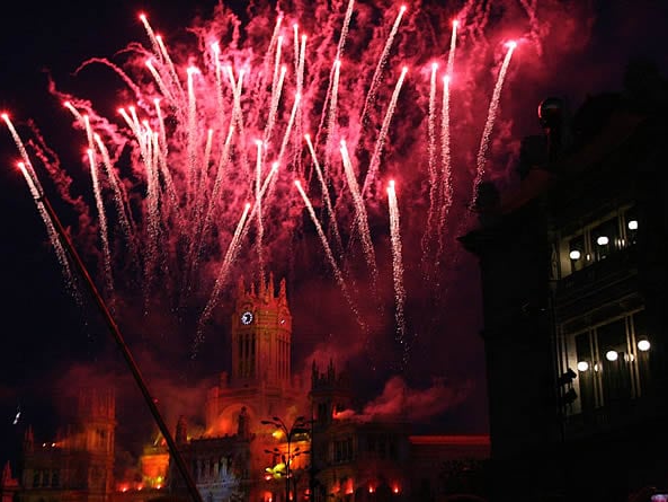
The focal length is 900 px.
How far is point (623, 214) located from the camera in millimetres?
33801

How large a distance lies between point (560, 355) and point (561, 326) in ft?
4.05

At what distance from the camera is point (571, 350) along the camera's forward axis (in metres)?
36.1

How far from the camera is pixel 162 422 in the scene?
31.9ft

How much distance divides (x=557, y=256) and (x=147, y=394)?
29726 millimetres

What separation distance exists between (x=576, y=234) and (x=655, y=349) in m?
7.41

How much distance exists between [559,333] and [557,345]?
908 millimetres

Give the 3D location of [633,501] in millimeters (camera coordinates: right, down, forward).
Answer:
(2676, 2234, 8043)

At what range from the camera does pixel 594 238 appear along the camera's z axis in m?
35.6

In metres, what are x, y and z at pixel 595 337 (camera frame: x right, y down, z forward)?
(10.11, 3.36, 34.82)

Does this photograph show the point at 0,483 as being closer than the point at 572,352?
No

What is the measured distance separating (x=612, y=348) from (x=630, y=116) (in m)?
8.61

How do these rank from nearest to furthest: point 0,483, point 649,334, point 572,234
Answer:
point 649,334
point 572,234
point 0,483

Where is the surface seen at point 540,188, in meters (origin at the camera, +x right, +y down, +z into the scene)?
(8.82, -2.65, 38.46)

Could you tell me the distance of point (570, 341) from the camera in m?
36.2

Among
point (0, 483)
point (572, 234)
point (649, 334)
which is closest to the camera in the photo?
point (649, 334)

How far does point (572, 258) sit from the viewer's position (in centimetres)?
3669

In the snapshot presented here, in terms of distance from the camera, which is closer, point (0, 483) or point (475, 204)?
point (475, 204)

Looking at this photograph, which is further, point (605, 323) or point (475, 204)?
point (475, 204)

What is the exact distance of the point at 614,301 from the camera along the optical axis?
108 ft

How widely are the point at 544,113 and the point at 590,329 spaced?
16197 mm

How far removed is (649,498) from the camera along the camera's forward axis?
316 inches

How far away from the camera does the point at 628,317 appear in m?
33.0
